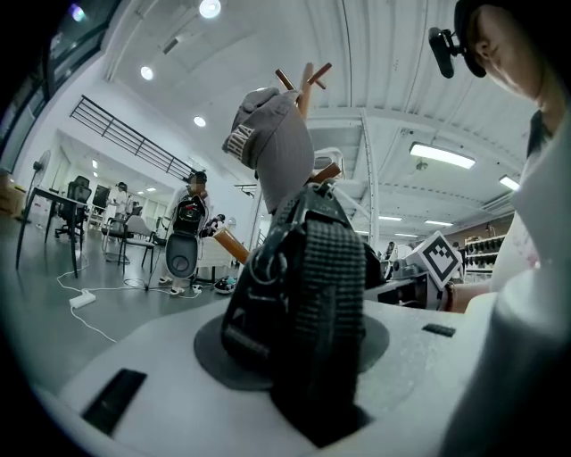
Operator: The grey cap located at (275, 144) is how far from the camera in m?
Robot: 0.15
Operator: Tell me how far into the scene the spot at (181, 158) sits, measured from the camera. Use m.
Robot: 4.47
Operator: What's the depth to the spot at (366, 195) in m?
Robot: 0.67
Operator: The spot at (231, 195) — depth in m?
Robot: 4.83
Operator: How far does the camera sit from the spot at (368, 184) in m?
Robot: 0.55
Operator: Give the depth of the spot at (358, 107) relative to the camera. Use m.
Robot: 1.26
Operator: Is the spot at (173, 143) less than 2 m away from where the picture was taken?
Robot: Nope
